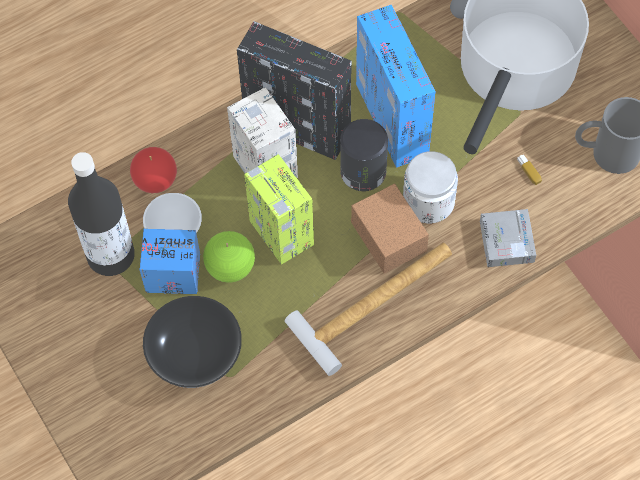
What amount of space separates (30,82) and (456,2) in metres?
1.38

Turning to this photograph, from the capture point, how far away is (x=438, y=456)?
3267 mm

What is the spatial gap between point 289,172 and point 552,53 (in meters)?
0.55

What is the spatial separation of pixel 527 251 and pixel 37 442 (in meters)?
1.31

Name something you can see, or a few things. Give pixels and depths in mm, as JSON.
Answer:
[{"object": "box", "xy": [261, 132], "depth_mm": 2393}]

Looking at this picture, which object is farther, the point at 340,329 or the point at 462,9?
the point at 462,9

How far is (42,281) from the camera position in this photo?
2.46 metres

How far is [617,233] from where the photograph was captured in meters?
3.12

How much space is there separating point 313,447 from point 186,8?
1138mm

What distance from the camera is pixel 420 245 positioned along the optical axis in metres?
2.44

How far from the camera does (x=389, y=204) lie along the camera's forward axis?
96.24 inches

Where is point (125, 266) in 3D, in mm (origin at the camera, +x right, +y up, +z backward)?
(-303, -41, -2458)

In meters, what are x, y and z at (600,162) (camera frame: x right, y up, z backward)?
(0.450, 0.124, -2.529)

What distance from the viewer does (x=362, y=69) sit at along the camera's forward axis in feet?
8.29

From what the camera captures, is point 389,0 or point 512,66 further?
point 389,0

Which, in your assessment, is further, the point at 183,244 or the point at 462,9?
the point at 462,9

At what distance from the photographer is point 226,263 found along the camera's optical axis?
7.866ft

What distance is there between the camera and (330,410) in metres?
3.31
